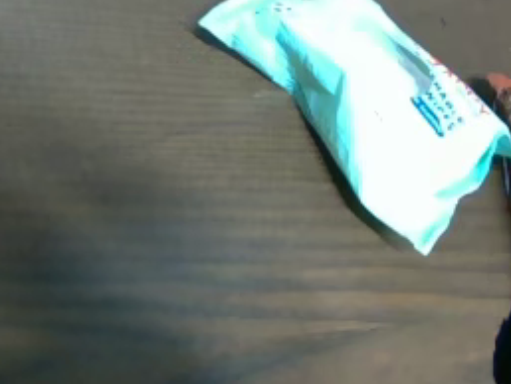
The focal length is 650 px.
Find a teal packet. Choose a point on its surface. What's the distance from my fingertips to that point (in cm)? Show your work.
Where the fingertips would meet: at (173, 332), depth ~ 9.5 cm
Teal packet: at (403, 121), depth ~ 23.3 cm
Forward = object depth - fingertip depth = 23.3 - 9.5 = 13.8 cm
Right of the fingertips ~ 8.2 cm
Down from the fingertips ~ -2.8 cm
Total distance = sqrt(forward**2 + right**2 + down**2) = sqrt(13.8**2 + 8.2**2 + (-2.8)**2) = 16.3 cm
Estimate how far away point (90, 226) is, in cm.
22.0
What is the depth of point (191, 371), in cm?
19.9
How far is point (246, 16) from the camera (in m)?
0.266
